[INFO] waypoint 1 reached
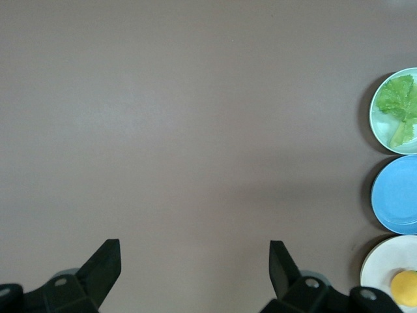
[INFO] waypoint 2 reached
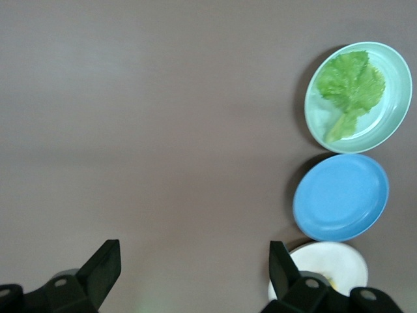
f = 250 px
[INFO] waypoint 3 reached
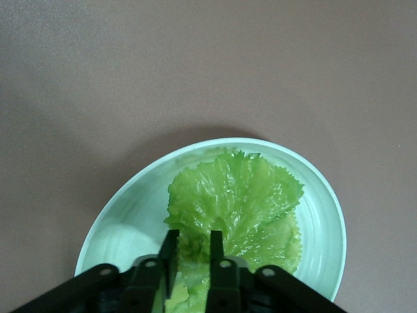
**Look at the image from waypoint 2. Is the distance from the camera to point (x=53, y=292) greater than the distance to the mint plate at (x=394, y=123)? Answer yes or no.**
no

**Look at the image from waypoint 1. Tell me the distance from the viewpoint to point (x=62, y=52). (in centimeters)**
58.4 cm

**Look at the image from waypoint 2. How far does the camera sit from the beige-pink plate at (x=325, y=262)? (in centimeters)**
58.2 cm

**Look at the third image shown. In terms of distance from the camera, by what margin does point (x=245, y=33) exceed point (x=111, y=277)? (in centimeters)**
6.7 cm

